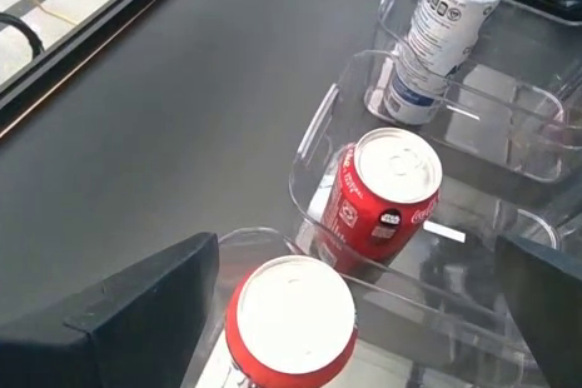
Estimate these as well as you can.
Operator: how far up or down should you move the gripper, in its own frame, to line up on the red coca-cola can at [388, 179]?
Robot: down 2.4 cm
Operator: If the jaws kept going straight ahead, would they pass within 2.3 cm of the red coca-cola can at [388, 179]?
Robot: nope
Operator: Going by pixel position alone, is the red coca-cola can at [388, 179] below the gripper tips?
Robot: nope
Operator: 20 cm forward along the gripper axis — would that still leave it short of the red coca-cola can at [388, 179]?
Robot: nope
